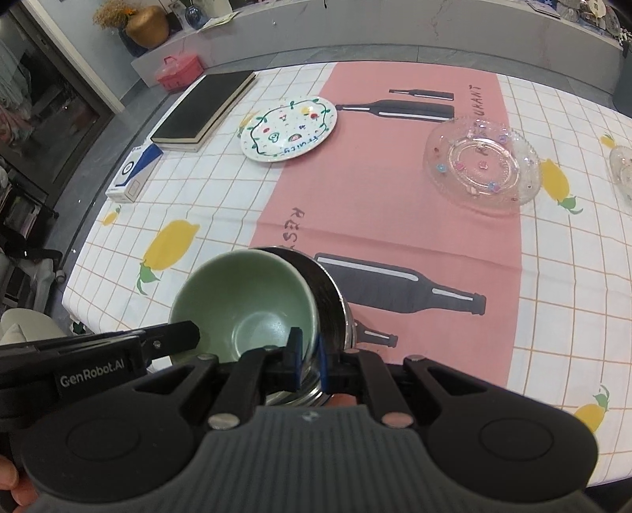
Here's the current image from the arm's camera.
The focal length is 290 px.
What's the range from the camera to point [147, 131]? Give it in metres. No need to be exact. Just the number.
1.5
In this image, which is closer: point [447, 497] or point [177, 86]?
point [447, 497]
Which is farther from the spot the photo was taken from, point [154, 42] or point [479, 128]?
point [154, 42]
